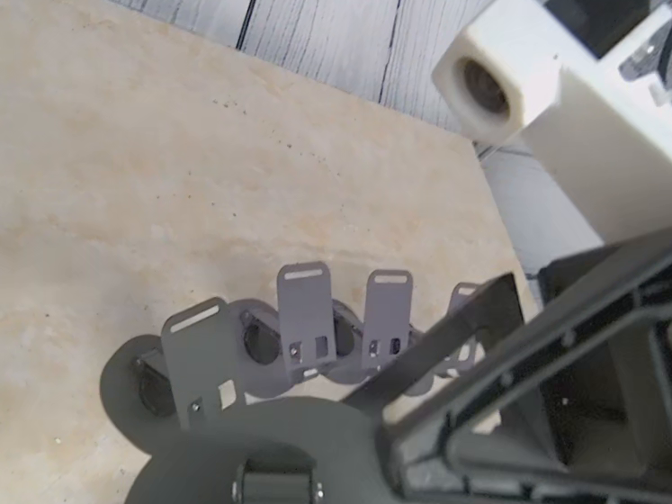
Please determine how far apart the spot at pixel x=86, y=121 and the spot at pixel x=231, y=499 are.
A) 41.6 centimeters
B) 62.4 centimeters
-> A)
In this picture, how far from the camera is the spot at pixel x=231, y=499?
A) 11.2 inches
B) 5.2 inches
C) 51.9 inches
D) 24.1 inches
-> B)
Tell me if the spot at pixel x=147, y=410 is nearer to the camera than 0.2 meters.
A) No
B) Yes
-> A)
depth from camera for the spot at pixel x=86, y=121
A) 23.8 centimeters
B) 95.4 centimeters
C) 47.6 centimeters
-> C)
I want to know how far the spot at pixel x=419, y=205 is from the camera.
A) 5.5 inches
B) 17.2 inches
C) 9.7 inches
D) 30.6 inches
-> D)
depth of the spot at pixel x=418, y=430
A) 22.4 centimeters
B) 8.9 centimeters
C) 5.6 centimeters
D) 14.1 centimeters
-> D)
